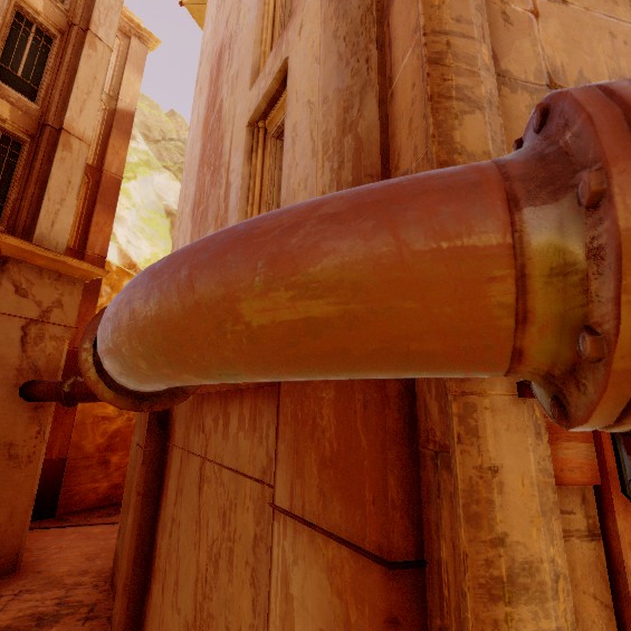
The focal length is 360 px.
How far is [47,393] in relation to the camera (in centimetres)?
851

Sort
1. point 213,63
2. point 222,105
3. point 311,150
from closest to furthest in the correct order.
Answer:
1. point 311,150
2. point 222,105
3. point 213,63

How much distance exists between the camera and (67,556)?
9.35 metres

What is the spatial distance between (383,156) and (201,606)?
165 inches

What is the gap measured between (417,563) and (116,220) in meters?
23.1

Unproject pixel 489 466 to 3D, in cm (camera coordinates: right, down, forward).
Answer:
(54, 47, 111)

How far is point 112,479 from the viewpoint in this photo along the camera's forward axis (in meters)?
14.5

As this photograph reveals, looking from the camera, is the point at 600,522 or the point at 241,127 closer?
the point at 600,522

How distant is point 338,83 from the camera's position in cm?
254

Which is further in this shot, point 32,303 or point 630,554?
point 32,303

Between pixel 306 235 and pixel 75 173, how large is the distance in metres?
12.7

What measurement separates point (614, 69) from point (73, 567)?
490 inches

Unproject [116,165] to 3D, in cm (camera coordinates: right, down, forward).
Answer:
(-879, -665, 1587)

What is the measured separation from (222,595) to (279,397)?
6.89 feet

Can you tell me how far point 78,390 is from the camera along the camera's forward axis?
8.45 meters

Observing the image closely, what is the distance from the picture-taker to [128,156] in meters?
26.1

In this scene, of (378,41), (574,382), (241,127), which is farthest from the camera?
(241,127)

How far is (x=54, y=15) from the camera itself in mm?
10841

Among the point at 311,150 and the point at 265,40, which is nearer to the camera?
the point at 311,150

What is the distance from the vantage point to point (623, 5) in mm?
2130

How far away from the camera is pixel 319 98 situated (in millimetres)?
2768

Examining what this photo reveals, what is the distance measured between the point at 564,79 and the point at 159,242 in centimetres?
2488

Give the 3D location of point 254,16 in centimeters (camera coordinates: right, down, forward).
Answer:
(-101, -493, 579)
